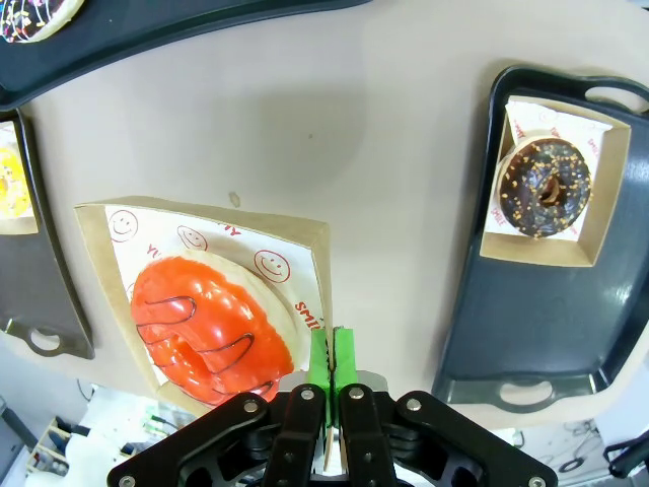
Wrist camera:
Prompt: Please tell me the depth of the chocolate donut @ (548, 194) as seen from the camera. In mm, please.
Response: 279mm

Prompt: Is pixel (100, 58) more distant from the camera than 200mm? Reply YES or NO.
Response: YES

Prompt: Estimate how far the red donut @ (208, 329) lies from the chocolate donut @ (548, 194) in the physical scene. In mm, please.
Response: 289mm

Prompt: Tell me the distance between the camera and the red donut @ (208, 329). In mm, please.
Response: 133mm

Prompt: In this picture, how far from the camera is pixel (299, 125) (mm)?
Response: 306mm

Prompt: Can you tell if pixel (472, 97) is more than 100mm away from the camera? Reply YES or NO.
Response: YES

